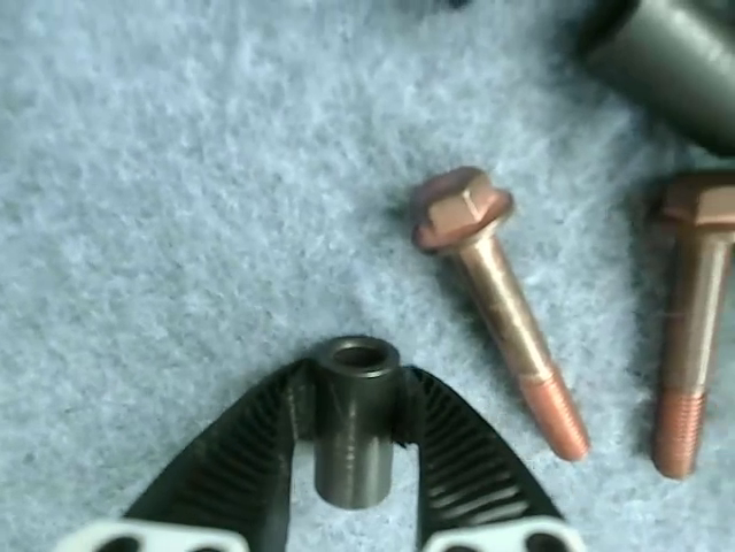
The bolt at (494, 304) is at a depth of 0.102 m.
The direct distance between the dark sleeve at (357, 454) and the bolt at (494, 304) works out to 0.043 m.
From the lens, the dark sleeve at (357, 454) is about 0.109 m away.
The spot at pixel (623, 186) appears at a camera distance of 0.105 m.
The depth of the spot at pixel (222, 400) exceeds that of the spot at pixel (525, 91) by 0.020 m.
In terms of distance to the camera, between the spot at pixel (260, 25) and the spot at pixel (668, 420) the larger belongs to the spot at pixel (668, 420).
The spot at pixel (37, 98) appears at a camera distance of 0.095 m.
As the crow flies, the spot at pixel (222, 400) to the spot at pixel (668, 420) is 0.102 m.
